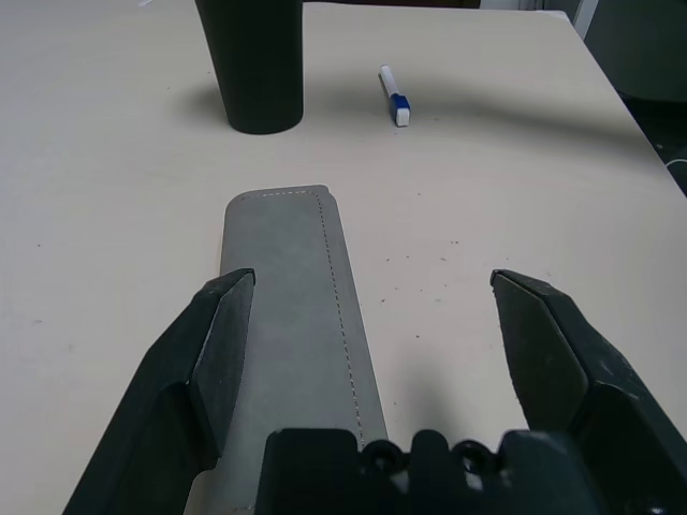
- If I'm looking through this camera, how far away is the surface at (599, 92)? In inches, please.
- Its depth is about 14.6 inches.
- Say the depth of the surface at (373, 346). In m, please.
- The surface at (373, 346) sits about 0.182 metres away.
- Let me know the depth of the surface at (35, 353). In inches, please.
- Somewhere near 7.0 inches.
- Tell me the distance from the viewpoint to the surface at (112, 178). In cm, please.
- Close to 27.6 centimetres.
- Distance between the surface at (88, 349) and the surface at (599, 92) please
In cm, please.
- Approximately 42.6 centimetres.
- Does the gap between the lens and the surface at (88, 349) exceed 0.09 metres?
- yes
